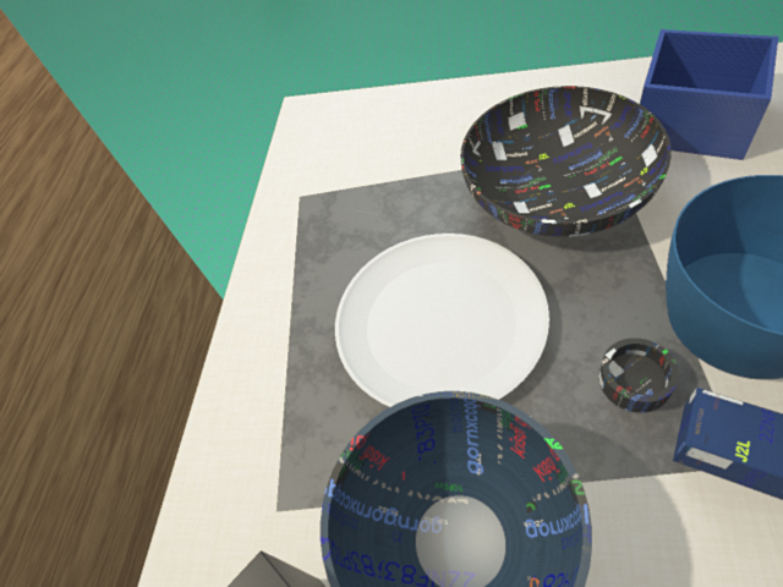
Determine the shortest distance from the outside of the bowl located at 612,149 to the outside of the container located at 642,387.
9.4 cm
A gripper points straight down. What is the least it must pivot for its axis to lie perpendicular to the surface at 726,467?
90°
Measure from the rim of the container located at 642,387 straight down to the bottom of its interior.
1.5 cm
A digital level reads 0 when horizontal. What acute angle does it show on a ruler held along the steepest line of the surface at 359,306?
23°
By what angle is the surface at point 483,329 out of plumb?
90°
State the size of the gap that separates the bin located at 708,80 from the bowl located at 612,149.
0.4 cm
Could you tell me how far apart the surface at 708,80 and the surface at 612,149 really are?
13.4 cm
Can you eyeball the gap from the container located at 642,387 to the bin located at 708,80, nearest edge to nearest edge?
23.0 cm
